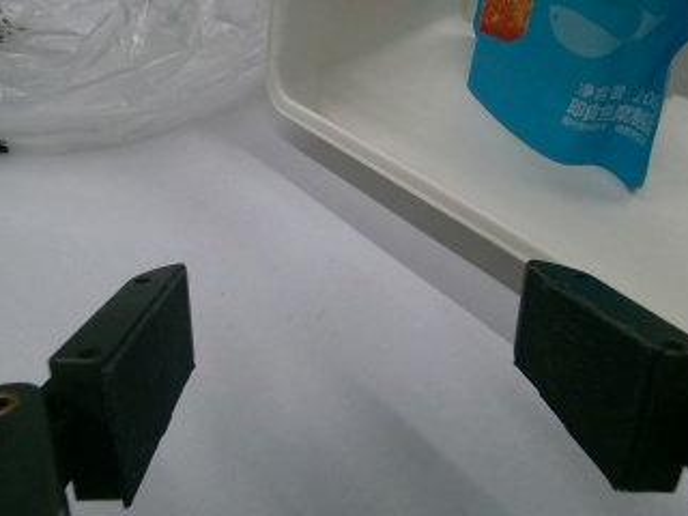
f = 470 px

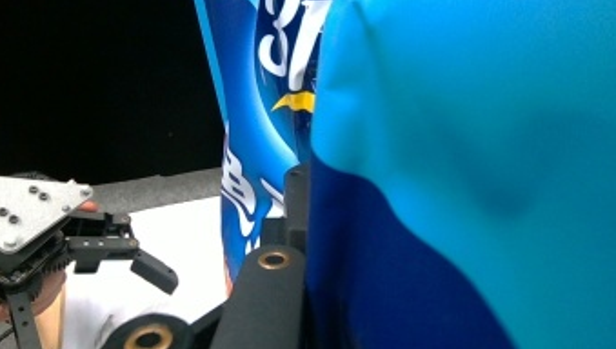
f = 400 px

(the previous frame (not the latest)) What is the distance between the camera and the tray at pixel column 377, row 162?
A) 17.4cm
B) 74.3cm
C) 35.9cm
A) 17.4cm
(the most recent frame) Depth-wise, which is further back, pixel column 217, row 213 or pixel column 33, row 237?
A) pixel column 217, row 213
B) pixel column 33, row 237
A) pixel column 217, row 213
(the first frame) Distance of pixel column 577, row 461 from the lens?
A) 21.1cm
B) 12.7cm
B) 12.7cm
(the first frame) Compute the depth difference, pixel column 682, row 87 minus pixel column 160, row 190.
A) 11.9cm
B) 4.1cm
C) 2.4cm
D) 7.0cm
D) 7.0cm
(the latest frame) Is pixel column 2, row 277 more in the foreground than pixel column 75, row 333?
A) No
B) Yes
B) Yes
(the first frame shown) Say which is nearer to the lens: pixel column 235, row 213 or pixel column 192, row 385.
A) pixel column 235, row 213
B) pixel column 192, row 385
B) pixel column 192, row 385
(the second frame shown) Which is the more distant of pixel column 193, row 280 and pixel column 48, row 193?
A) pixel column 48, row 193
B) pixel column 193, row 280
B) pixel column 193, row 280
